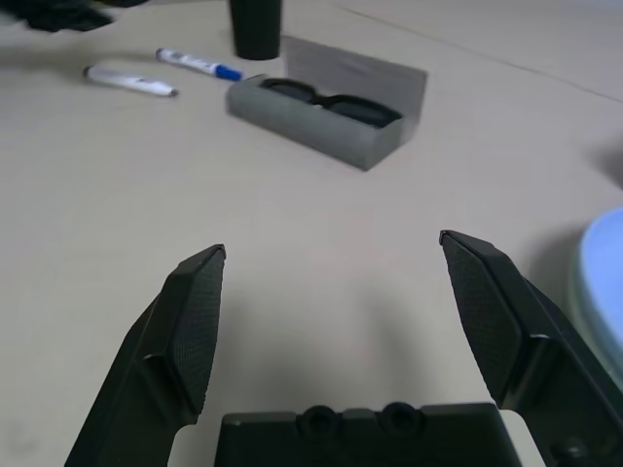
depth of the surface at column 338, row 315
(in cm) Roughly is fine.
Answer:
19
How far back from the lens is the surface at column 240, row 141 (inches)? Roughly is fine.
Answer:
12
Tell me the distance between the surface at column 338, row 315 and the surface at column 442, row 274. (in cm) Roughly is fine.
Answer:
7
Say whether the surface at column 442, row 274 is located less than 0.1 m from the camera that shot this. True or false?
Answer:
false
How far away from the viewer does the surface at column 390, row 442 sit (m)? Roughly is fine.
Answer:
0.06
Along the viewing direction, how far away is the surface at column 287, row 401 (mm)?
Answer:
156
